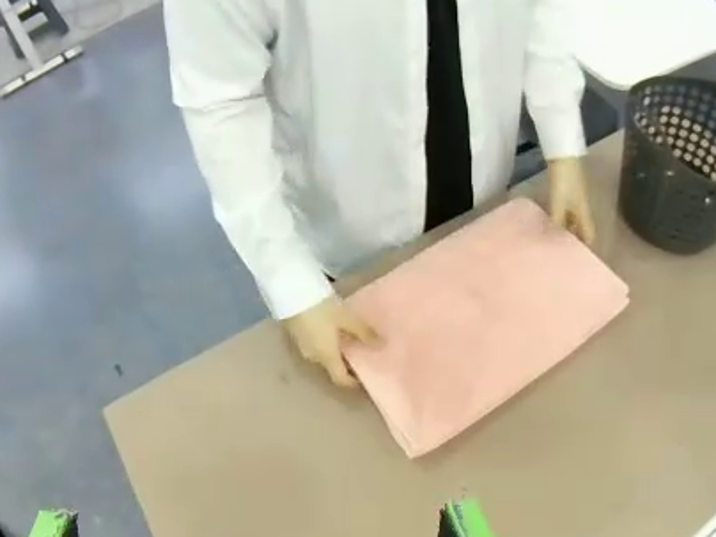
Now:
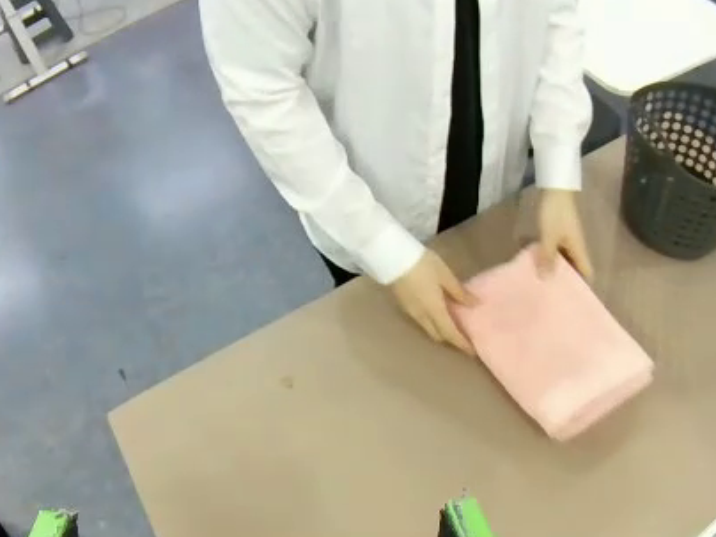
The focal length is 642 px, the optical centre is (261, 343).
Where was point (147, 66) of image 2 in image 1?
[143, 60]
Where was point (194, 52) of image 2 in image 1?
hidden
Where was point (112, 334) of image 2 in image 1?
[108, 329]
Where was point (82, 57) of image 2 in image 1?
[77, 51]
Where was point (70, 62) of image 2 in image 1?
[65, 57]
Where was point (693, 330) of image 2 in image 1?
[692, 325]
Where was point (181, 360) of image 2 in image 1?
[177, 355]
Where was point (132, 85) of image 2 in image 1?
[127, 80]
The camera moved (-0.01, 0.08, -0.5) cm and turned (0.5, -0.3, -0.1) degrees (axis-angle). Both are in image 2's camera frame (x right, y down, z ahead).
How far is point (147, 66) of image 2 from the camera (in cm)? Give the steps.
Same point in image 1: (143, 60)
Lens distortion: too large to triangulate
Depth: about 289.6 cm
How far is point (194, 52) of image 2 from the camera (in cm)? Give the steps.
Same point in image 1: hidden, so can't triangulate
Depth: about 287.7 cm
